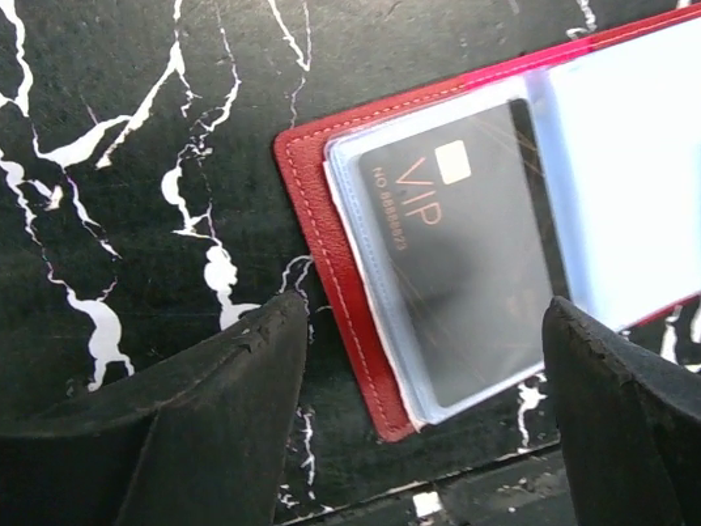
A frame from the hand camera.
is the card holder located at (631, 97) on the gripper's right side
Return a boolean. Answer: True
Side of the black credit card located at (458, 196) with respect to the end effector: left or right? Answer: My answer: right.
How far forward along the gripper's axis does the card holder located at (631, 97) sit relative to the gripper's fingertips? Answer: 6.7cm along the approach axis.
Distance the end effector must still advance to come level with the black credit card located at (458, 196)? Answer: Approximately 3.4cm.
